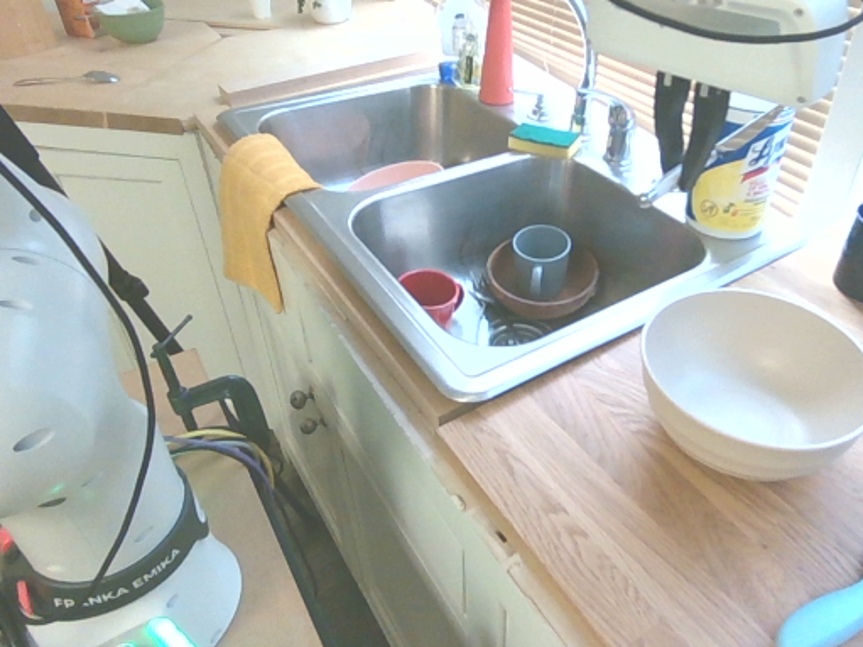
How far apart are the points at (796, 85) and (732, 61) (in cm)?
4.8
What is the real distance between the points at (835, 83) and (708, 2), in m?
0.10
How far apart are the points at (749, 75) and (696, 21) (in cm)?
5.4
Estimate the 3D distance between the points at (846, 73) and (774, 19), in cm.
5.6
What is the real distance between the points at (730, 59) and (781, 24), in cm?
4.1
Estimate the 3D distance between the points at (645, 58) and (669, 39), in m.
0.03
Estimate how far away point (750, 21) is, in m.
0.43
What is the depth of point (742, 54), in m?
0.45
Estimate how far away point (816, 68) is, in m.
0.41
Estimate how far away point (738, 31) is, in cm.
44.0
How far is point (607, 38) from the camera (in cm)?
52.6
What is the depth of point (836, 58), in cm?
40.0
